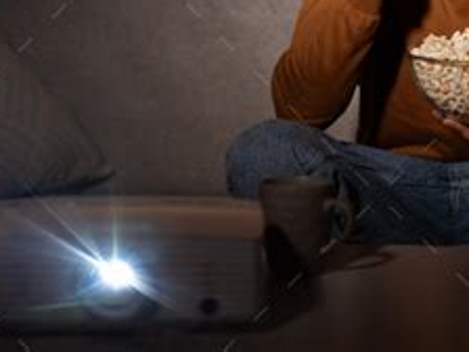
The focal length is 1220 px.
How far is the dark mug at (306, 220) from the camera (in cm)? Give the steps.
Edge pixels: (291, 177), (291, 276)
True size ≈ 8.4 cm
Size in pixels = 276 - 177 = 99 px
Depth = focal length * true size / size in pixels = 1220 * 8.4 / 99 = 103.5 cm
